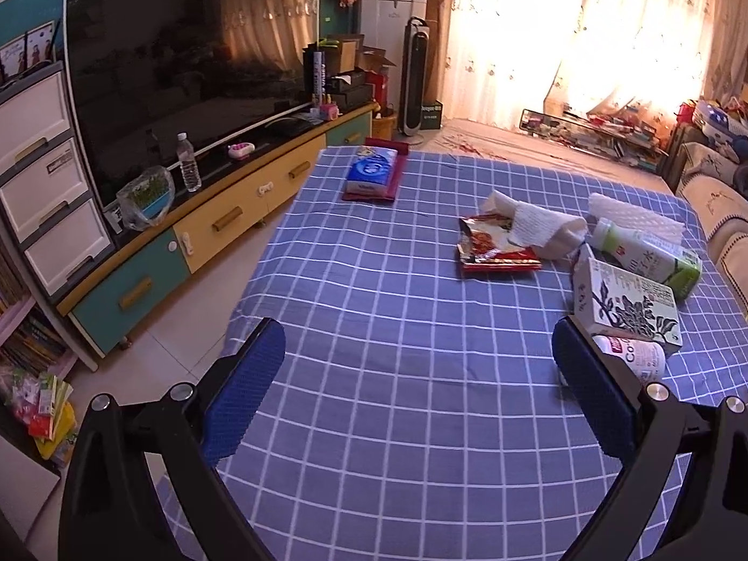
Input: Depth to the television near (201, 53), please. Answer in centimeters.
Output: 106.7 centimeters.
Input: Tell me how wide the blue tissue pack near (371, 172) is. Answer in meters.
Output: 0.056 meters.
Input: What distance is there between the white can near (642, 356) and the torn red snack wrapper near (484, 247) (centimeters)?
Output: 18.4 centimeters.
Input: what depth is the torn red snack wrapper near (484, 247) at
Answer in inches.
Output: 12.7 inches.
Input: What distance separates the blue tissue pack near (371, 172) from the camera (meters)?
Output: 0.416 meters.
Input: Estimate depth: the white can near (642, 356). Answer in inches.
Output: 7.7 inches.
